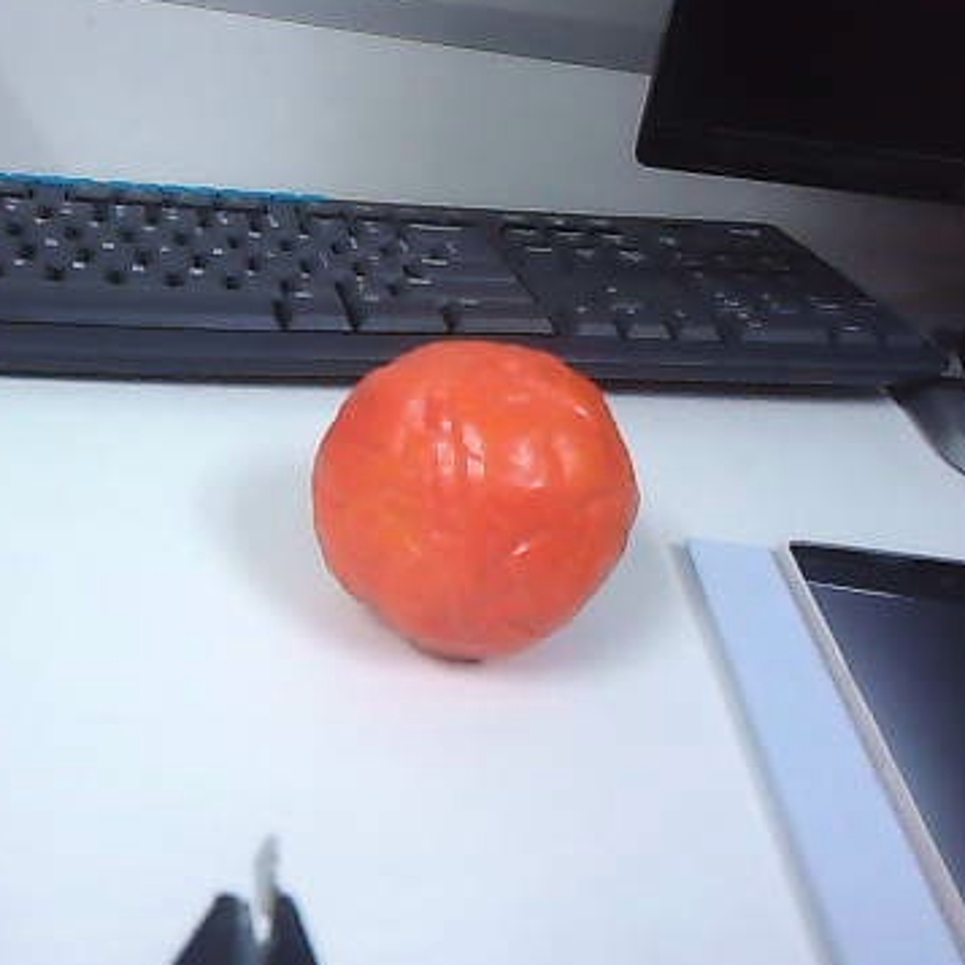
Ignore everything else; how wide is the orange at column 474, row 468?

7.0 cm

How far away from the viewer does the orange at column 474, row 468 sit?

25.8 cm

